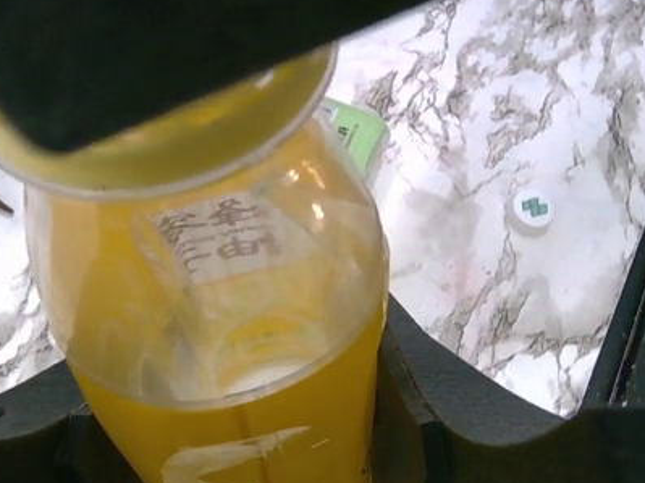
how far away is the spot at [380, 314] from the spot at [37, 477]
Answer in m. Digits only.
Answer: 0.049
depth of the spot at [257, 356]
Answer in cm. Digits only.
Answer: 7.8
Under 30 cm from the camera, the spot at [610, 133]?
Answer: No.
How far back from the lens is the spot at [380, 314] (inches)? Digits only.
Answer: 3.6
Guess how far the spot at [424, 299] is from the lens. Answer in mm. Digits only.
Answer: 408
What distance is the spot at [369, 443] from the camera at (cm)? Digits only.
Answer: 10.7
